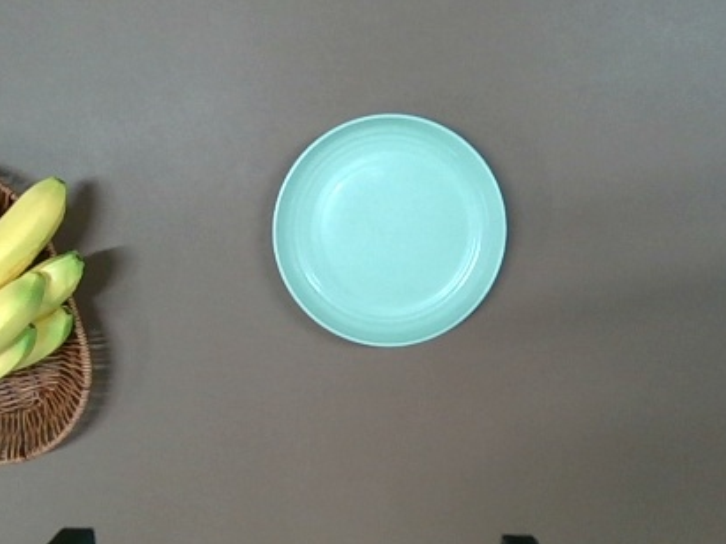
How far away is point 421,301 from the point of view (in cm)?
61.9

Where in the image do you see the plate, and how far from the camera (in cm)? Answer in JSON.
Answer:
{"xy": [391, 228], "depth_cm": 61.2}

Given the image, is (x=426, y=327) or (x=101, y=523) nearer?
(x=426, y=327)

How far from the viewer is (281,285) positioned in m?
0.624

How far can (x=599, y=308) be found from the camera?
2.061 feet

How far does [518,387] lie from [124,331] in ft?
1.221

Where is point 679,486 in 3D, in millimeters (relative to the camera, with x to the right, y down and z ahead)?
(306, 208, 658)

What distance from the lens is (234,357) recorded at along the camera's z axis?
63.5 cm

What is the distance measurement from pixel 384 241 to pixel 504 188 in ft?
0.377

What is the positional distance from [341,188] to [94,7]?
0.258 m

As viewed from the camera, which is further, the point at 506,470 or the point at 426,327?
the point at 506,470

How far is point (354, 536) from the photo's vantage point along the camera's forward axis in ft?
2.184

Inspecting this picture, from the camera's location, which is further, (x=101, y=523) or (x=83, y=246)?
(x=101, y=523)

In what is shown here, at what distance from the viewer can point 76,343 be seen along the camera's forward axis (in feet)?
1.982

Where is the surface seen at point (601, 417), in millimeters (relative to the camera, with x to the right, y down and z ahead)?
(225, 138, 646)

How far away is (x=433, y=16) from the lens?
0.587 meters

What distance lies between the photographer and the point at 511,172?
23.96 inches

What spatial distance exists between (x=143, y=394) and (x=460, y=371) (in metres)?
0.300
